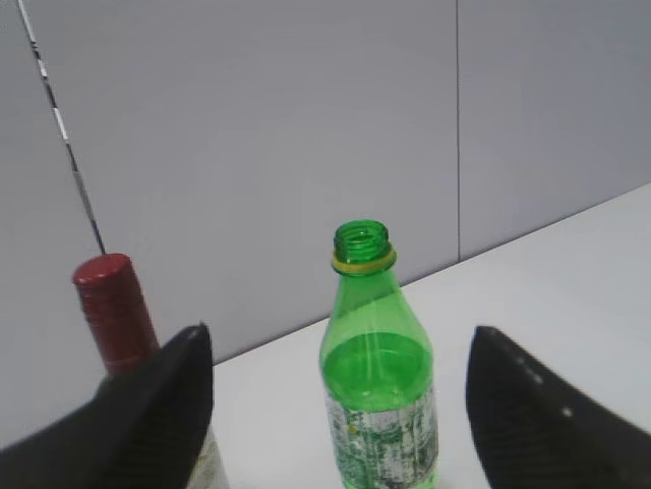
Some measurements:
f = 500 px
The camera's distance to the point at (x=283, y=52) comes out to 0.474m.
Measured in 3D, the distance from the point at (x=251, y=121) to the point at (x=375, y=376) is 0.305m.
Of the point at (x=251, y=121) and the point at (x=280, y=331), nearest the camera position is the point at (x=251, y=121).
